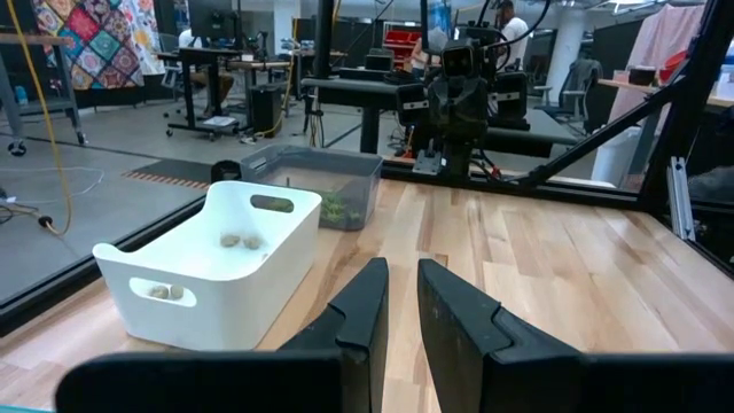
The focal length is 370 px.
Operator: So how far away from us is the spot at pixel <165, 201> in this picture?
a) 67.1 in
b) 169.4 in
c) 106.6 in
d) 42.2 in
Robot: c)
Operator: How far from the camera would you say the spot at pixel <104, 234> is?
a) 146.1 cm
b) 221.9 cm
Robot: b)
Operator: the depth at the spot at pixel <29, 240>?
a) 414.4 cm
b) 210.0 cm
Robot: b)
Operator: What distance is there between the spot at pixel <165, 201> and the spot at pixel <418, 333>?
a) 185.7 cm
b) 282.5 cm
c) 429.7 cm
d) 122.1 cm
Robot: b)
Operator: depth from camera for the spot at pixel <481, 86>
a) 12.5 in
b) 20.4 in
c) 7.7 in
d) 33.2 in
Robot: b)
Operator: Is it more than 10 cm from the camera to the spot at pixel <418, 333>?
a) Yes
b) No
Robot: a)
